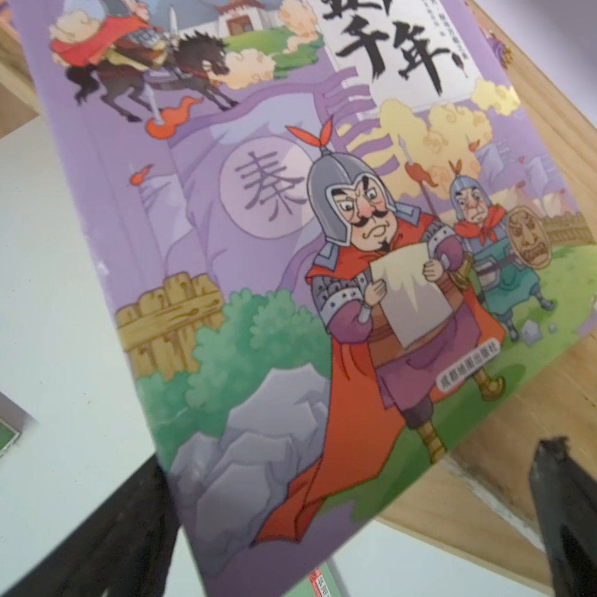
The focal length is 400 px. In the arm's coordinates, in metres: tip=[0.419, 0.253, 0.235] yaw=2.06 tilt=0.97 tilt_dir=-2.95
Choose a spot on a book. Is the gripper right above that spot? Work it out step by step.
Book: at (290, 124)
Spot straight below the gripper: (355, 467)
Gap right in the picture ≈ -0.026 m
Gap up in the picture ≈ 0.079 m
Picture right, in the arm's axes = (cos(yaw), sin(yaw)) = (cos(2.06), sin(2.06)) = (-0.470, 0.883)
Picture up, in the arm's axes = (-sin(yaw), cos(yaw)) = (-0.883, -0.470)
Move = gap right * picture right + gap up * picture up = -0.026 * (-0.470, 0.883) + 0.079 * (-0.883, -0.470) = (-0.058, -0.060) m
Goal = tip + move = (0.419, 0.253) + (-0.058, -0.060) = (0.361, 0.193) m
Length of the move = sqrt((-0.058)^2 + (-0.060)^2) = 0.083 m
Lined up (within 0.02 m)? 0.083 >= 0.02, so no
